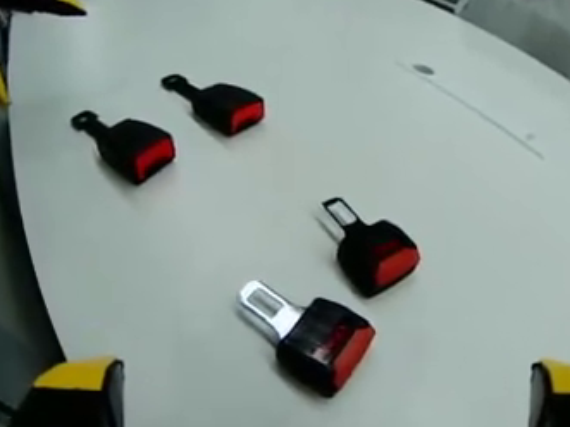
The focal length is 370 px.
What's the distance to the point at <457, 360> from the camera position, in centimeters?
22.5 centimeters

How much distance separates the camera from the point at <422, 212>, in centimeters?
32.1 centimeters

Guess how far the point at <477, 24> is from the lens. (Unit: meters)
0.938 meters

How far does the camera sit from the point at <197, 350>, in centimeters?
21.6 centimeters

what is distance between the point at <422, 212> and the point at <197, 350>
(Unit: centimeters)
22.9 centimeters

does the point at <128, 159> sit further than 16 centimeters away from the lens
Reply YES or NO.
YES

